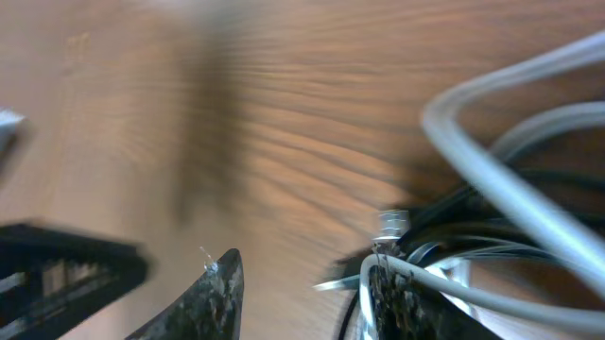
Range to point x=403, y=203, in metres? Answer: 0.136 metres, roughly.
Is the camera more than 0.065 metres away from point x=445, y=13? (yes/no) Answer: Yes.
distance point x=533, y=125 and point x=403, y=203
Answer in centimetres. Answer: I'd say 5.6 centimetres.
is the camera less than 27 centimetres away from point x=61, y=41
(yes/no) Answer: No.
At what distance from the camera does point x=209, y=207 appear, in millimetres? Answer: Its depth is about 237 millimetres.
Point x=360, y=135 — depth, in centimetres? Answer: Roughly 15.5 centimetres from the viewpoint.
